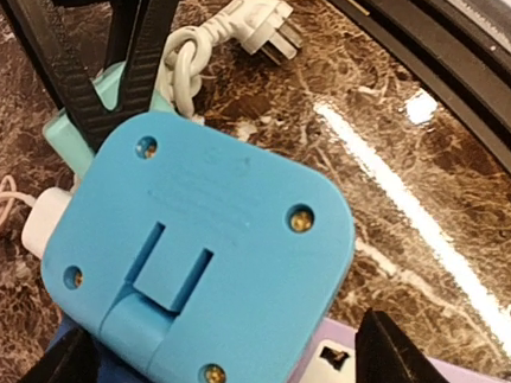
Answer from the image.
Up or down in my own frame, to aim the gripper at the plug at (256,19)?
Move up.
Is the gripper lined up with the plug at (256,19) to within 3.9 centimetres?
No.
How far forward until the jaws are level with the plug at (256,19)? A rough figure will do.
That'd be 15 centimetres.
